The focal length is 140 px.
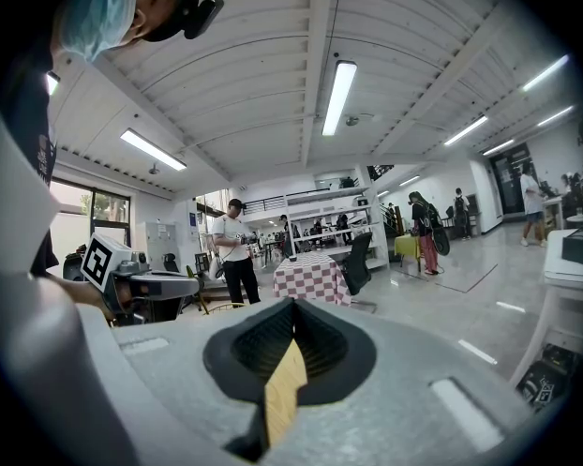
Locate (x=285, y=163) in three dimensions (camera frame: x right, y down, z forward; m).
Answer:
(-0.157, -1.779, 3.405)

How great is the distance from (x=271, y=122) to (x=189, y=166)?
2.069 m

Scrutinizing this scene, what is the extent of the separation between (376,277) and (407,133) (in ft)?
11.143

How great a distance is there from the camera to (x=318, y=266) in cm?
135.4

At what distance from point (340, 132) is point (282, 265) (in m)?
2.790

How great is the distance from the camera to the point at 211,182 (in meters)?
3.439

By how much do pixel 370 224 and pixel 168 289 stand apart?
3.449m

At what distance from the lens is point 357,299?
1919mm

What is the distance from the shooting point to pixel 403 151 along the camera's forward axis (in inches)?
123.56

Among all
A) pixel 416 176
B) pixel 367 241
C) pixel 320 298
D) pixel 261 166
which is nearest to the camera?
pixel 320 298

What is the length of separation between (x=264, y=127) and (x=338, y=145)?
1809mm

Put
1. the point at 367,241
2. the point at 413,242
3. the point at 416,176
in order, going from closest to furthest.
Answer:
the point at 367,241 < the point at 413,242 < the point at 416,176

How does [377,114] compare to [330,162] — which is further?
[330,162]

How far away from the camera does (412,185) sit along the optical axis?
400.6cm

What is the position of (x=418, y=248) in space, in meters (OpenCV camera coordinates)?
(2.339, 0.291, 2.093)

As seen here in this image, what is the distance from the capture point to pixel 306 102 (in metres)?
1.552

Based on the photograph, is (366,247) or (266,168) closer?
(366,247)

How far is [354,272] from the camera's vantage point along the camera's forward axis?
1435 mm

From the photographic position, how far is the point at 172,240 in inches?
118.15

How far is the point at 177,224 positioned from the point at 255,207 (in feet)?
8.430

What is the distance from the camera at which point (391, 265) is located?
296.8cm

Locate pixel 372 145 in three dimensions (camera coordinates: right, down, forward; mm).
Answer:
(2064, -2209, 2962)

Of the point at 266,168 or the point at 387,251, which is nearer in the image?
the point at 387,251
